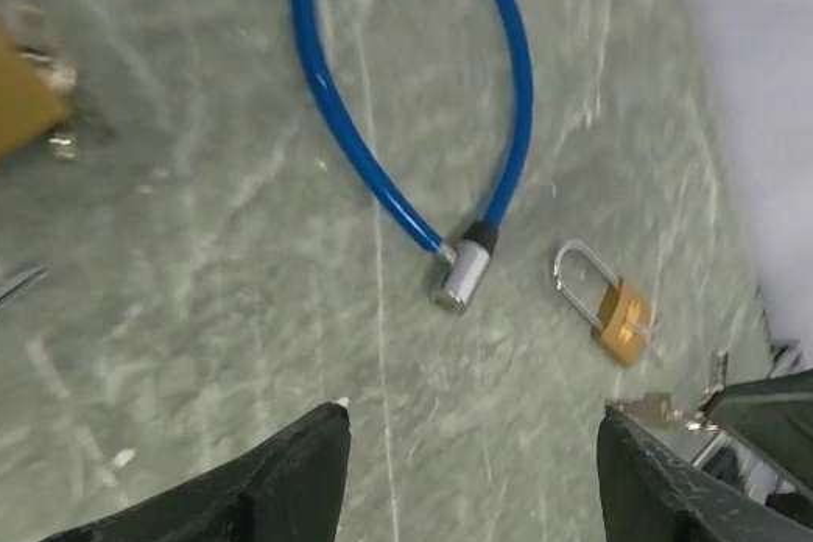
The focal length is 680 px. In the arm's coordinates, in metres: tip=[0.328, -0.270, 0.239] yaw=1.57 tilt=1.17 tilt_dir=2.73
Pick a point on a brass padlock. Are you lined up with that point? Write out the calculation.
Brass padlock: pixel (623, 320)
Going straight down, the gripper lands at: (155, 414)
Offset right in the image ~ 0.330 m
Offset up in the image ~ 0.078 m
Image right, in the arm's axes = (cos(yaw), sin(yaw)) = (cos(1.57), sin(1.57)) = (0.001, 1.000)
Image up, in the arm's axes = (-sin(yaw), cos(yaw)) = (-1.000, 0.001)
Move = offset right * image right + offset up * image up = 0.330 * (0.001, 1.000) + 0.078 * (-1.000, 0.001) = (-0.078, 0.330) m
New position = tip + move = (0.328, -0.270) + (-0.078, 0.330) = (0.250, 0.060) m
Distance to move = sqrt((-0.078)**2 + 0.330**2) = 0.339 m
Lined up (within 0.02 m)? 0.339 >= 0.02, so no
